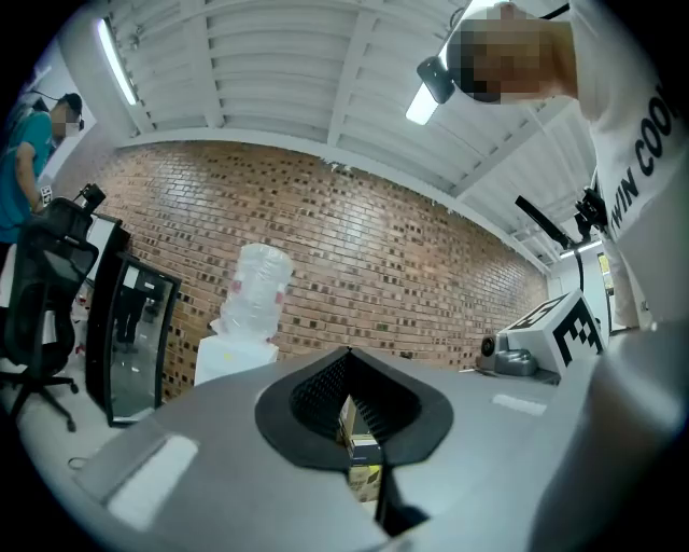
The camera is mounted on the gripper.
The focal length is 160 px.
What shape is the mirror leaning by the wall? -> The mirror is a tall rectangle.
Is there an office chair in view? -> Yes, at the left
Let me know the depth of the spot at pixel (438, 212). Measure in cm. -> ~151.9 cm
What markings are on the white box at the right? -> Black square-patterned marker designs
